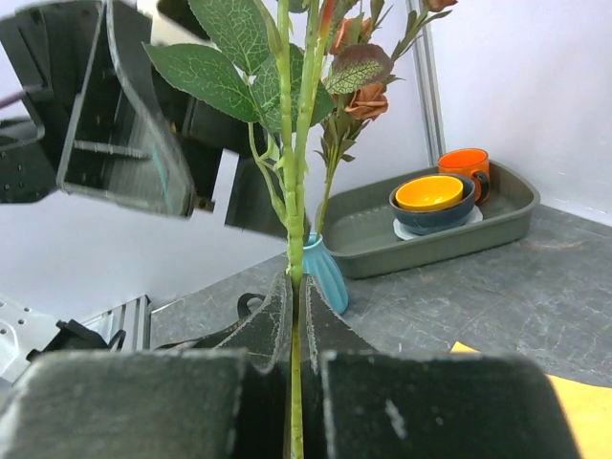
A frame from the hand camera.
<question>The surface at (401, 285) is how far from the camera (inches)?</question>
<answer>22.4 in</answer>
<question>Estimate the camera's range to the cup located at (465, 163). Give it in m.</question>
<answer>0.686 m</answer>
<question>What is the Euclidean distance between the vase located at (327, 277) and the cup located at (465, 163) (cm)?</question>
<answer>36.7 cm</answer>
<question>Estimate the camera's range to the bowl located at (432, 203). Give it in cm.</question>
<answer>62.2 cm</answer>
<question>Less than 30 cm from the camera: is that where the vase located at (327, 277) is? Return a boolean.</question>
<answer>false</answer>
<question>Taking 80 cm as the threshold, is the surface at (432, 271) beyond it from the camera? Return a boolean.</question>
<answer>false</answer>
